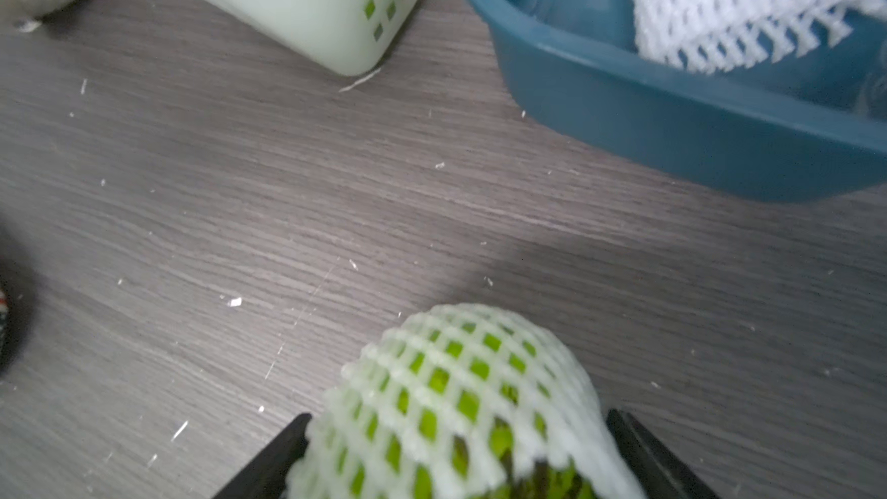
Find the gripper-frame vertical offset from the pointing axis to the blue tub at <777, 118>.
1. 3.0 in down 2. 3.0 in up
2
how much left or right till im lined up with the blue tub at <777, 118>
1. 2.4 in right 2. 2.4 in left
1
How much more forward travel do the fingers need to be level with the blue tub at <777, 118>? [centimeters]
0.7 cm
